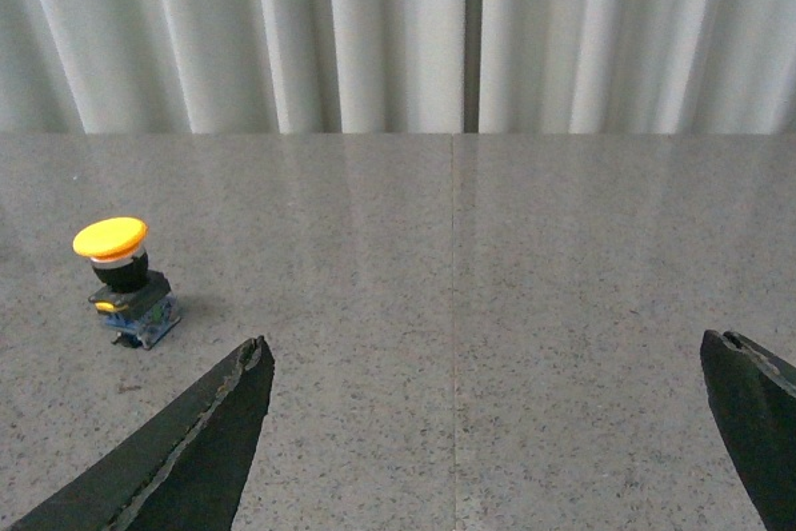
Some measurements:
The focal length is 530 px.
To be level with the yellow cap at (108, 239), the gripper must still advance 7.2 inches.
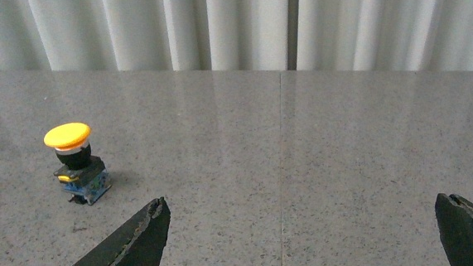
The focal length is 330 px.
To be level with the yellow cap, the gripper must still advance 7.2 inches.
